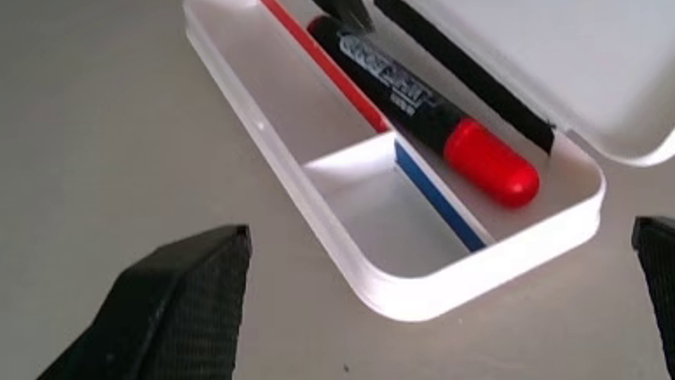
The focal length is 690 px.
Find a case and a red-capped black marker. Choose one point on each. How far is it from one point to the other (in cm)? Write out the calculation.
Case: at (592, 40), depth ≈ 23.8 cm
Red-capped black marker: at (405, 100), depth ≈ 25.0 cm
Offset in the image plane ≈ 6.7 cm
Depth offset = 25.0 - 23.8 = 1.2 cm
Total distance = sqrt(offset in the image plane^2 + depth offset^2) = sqrt(6.7^2 + 1.2^2) = 6.8 cm
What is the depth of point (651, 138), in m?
0.217
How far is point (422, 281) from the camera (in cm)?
19.5
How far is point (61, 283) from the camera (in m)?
0.220
